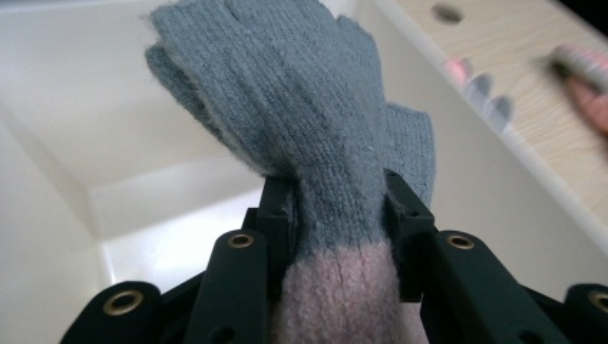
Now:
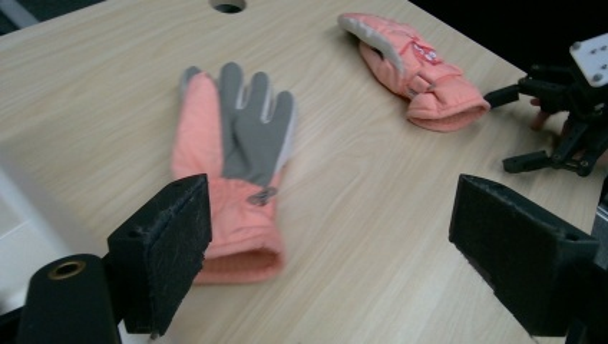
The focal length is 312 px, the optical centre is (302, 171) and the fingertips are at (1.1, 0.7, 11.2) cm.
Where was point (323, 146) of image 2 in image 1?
[524, 154]
